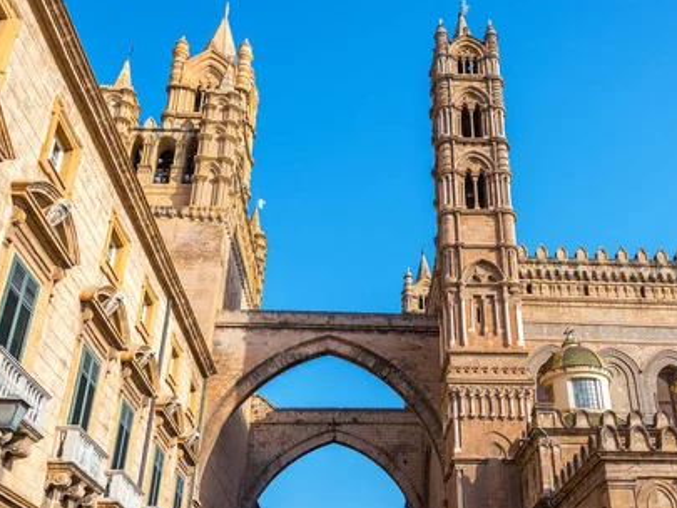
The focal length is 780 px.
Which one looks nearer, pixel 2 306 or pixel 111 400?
pixel 2 306

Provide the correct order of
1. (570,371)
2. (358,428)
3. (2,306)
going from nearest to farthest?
1. (2,306)
2. (570,371)
3. (358,428)

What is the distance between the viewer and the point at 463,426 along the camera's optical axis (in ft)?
73.0

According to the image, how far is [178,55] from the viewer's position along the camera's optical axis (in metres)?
35.7

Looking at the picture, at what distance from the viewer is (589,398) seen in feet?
69.8

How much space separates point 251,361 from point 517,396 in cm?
877

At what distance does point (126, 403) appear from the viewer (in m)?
15.0

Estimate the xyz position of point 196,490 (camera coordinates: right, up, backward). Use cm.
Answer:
(-397, -663, -2206)

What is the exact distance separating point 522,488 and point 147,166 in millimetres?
18430

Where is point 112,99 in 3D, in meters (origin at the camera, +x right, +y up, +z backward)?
(-8.82, 6.06, -31.36)

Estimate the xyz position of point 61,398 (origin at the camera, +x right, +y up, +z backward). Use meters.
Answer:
(-4.13, -2.16, -11.92)

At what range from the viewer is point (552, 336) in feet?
85.9

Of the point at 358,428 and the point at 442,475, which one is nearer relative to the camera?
the point at 442,475

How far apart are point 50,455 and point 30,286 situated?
250cm

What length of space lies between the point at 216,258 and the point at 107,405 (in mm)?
13328

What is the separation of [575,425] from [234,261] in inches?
625

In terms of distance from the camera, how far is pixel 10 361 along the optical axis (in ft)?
30.9

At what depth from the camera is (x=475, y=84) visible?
99.2 feet

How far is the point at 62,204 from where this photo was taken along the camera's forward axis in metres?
11.2

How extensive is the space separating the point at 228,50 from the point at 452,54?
12.6 m

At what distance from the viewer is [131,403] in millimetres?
15326

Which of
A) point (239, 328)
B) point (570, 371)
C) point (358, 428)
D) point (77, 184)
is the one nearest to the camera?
point (77, 184)
